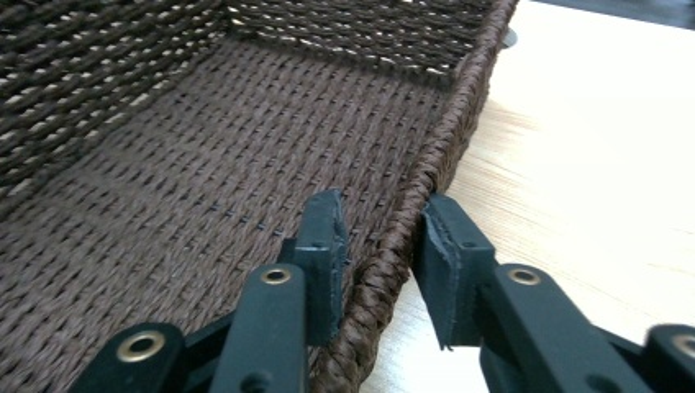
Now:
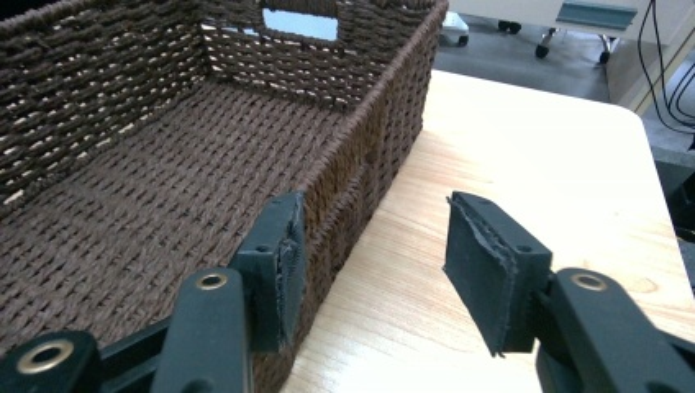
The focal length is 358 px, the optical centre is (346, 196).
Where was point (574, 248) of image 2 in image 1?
out of view
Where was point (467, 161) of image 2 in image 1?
[572, 111]
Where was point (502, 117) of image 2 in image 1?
[612, 59]
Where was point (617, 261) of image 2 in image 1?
out of view
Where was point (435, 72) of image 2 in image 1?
[526, 5]
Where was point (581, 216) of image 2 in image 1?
out of view
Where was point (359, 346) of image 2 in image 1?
hidden
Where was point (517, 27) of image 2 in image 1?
out of view
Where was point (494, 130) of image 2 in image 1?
[602, 74]
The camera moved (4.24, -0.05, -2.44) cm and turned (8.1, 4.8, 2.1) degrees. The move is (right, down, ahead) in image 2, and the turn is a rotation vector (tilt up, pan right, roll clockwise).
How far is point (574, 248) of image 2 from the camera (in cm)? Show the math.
Same point in image 1: out of view, so can't triangulate
Depth by eye ≈ 26.2 cm
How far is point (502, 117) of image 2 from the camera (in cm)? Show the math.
Same point in image 1: (612, 59)
Lens distortion: small
Without the rotation = (612, 59) rotated by (-8.1, -4.8, -2.1) degrees = (555, 112)
Shift in x = 555 - 502 = 53 px
Pixels from centre = 555 - 346 = 209 px
Depth = (focal length * move right - pixels from centre * move ahead) / shift = (358 * 4.24 - 209 * (-2.44)) / 53 = (1517.92 - (-509.96)) / 53 = 2027.88 / 53 = 38.3 cm
